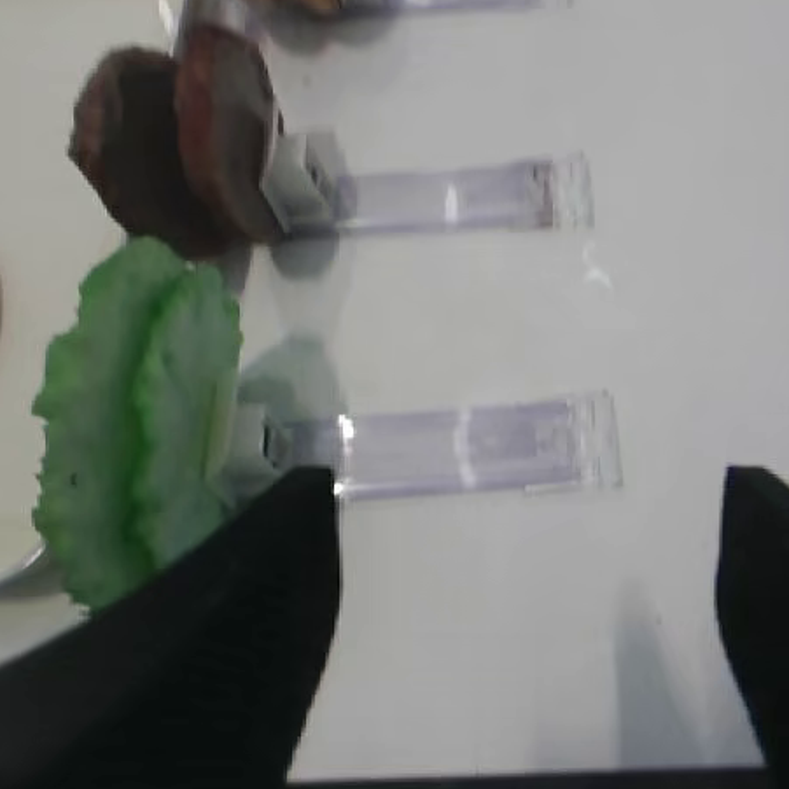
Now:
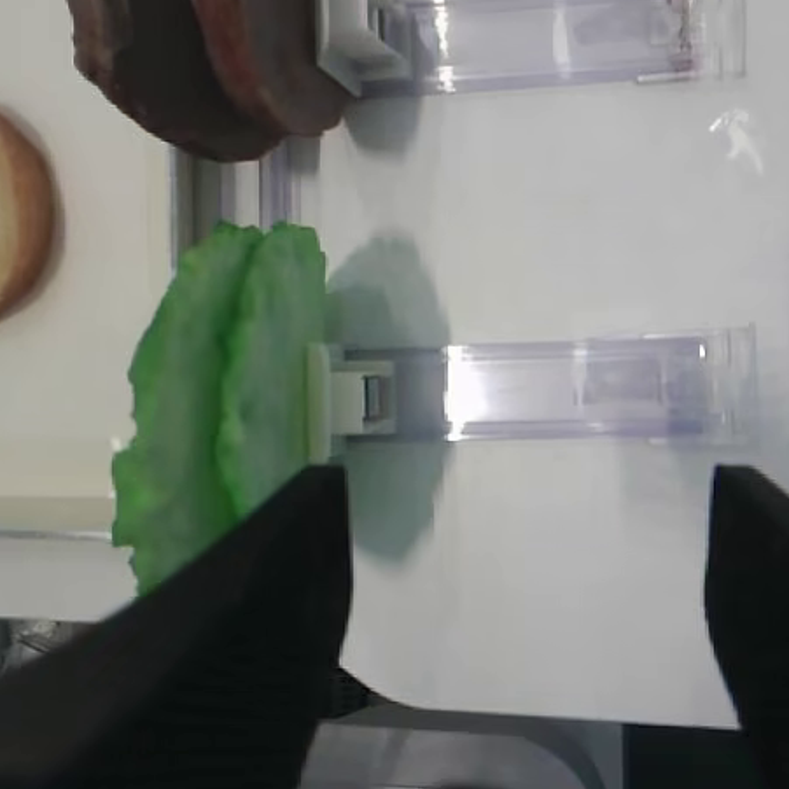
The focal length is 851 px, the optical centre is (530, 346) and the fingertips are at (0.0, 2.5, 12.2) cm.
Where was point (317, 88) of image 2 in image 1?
[257, 201]
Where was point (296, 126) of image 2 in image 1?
[237, 214]
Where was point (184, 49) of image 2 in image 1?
[155, 158]
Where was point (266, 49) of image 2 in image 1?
[224, 149]
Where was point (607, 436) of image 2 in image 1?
[487, 491]
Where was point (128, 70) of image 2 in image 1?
[108, 161]
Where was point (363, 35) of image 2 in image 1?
[298, 173]
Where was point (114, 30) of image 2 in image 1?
[107, 127]
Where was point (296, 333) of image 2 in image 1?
[212, 356]
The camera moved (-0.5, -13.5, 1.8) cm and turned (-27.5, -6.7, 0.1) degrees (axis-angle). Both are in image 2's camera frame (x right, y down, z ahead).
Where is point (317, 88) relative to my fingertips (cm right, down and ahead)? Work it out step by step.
In image 1: (257, 201)
Lens distortion: small
Corrected for the turn = (257, 201) rotated by (27.5, 6.7, -0.1) degrees = (315, -284)
Shift in y = -284 − 88 = -372 px
Pixels from centre = -284 − 346 = -630 px
Depth = (focal length × move down − pixels from centre × move ahead) ÷ shift = (851 × (-13.5) − (-630) × 1.8) ÷ (-372) = (-11488.5 − (-1134)) ÷ (-372) = -10354.5 ÷ (-372) = 27.8 cm
Right of the camera = (x − centre x) × depth ÷ focal length = (317 − 530) × 27.8 ÷ 851 = -7.0 cm
Down from the camera = (y − centre y) × depth ÷ focal length = (88 − 346) × 27.8 ÷ 851 = -8.4 cm
From the fingertips = (right, down, depth) − fingertips = (-7.0, -8.4, 27.8) − (0.0, 2.5, 12.2) = (-7.0, -10.9, 15.6) cm
Between the fingers? no
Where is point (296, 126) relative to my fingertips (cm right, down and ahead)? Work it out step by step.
In image 1: (237, 214)
Lens distortion: small
Corrected for the turn = (237, 214) rotated by (27.5, 6.7, -0.1) degrees = (294, -264)
Shift in y = -264 − 126 = -390 px
Pixels from centre = -264 − 346 = -610 px
Depth = (focal length × move down − pixels from centre × move ahead) ÷ shift = (851 × (-13.5) − (-610) × 1.8) ÷ (-390) = (-11488.5 − (-1098)) ÷ (-390) = -10390.5 ÷ (-390) = 26.6 cm
Right of the camera = (x − centre x) × depth ÷ focal length = (296 − 530) × 26.6 ÷ 851 = -7.3 cm
Down from the camera = (y − centre y) × depth ÷ focal length = (126 − 346) × 26.6 ÷ 851 = -6.9 cm
From the fingertips = (right, down, depth) − fingertips = (-7.3, -6.9, 26.6) − (0.0, 2.5, 12.2) = (-7.3, -9.4, 14.4) cm
Between the fingers? no
